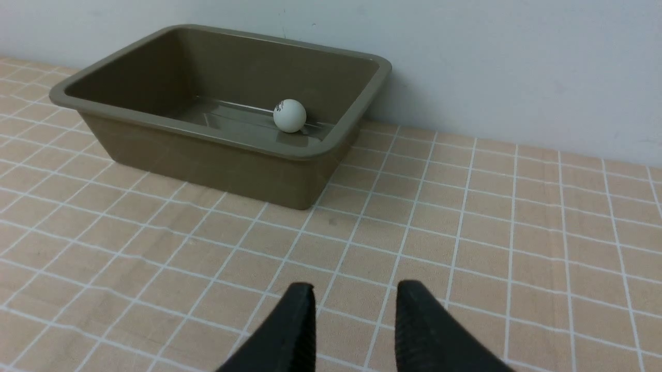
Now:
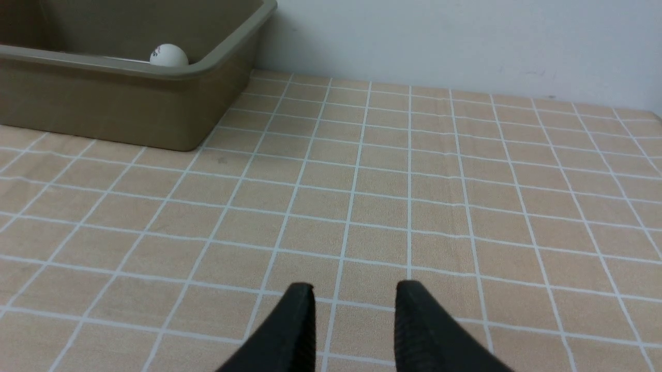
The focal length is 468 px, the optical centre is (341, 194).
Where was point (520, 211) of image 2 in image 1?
[625, 305]
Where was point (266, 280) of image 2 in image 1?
[369, 357]
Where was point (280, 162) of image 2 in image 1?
[384, 227]
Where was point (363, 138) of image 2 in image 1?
[465, 205]
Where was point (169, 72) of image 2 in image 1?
[296, 153]
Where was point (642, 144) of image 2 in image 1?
out of view
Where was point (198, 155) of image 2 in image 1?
[312, 214]
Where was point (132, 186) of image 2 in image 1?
[256, 243]
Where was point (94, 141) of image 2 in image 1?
[225, 194]
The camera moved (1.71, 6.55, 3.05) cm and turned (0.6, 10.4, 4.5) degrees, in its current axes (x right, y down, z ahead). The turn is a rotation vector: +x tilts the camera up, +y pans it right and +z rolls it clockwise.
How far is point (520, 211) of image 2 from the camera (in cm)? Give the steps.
In image 1: (625, 305)
Lens distortion: small
Without the rotation = (625, 305) rotated by (-0.6, -10.4, -4.5) degrees = (527, 283)
Disparity in y = 283 - 211 = 72 px
Pixels from centre = 283 - 194 = 89 px
Depth = (focal length * move down - pixels from centre * move ahead) / disparity = (468 * 6.55 - 89 * 3.05) / 72 = (3065.4 - 271.45) / 72 = 2793.95 / 72 = 38.8 cm
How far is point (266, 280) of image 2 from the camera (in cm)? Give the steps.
In image 1: (369, 357)
Lens distortion: small
Without the rotation = (369, 357) rotated by (-0.6, -10.4, -4.5) degrees = (297, 364)
Disparity in y = 364 - 280 = 84 px
Pixels from centre = 364 - 194 = 170 px
Depth = (focal length * move down - pixels from centre * move ahead) / disparity = (468 * 6.55 - 170 * 3.05) / 84 = (3065.4 - 518.5) / 84 = 2546.9 / 84 = 30.3 cm
